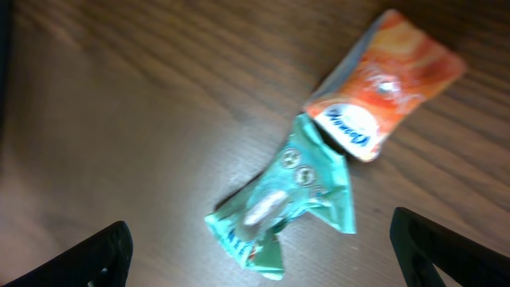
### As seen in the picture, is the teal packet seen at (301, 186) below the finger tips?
No.

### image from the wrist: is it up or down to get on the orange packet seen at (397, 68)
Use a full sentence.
As shown by the wrist cam, the gripper reaches the orange packet seen at (397, 68) in aim by moving up.

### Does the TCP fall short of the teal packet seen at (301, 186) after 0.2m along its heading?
No.

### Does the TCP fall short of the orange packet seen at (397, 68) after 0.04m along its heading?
Yes.

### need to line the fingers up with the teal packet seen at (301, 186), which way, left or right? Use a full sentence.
With respect to the fingers, the teal packet seen at (301, 186) is located on the right.

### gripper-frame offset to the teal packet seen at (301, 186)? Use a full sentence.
The hand-frame displacement from the fingertips to the teal packet seen at (301, 186) is 0.030m to the right, 0.020m down and 0.063m forward.

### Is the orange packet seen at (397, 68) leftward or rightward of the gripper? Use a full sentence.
Measured against the claw, the orange packet seen at (397, 68) lies right.

